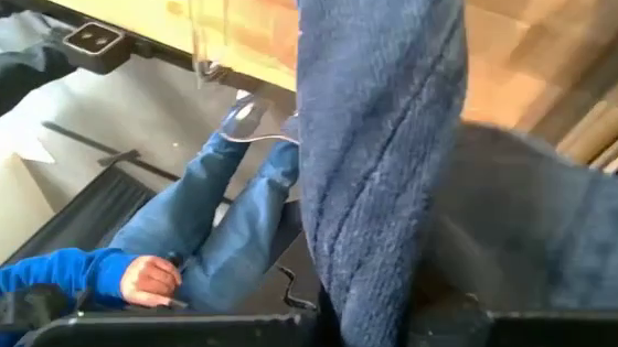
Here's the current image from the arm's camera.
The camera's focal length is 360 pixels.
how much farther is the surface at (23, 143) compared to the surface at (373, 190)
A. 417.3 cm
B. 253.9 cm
B
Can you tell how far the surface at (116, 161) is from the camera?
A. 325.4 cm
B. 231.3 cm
B
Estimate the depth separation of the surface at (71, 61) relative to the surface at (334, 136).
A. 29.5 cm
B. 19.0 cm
A
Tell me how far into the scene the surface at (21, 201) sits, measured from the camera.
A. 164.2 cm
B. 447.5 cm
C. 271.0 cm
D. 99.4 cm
C
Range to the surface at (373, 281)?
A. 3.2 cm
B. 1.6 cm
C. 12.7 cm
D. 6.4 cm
D
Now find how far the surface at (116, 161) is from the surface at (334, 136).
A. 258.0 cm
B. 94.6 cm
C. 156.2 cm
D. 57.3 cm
A
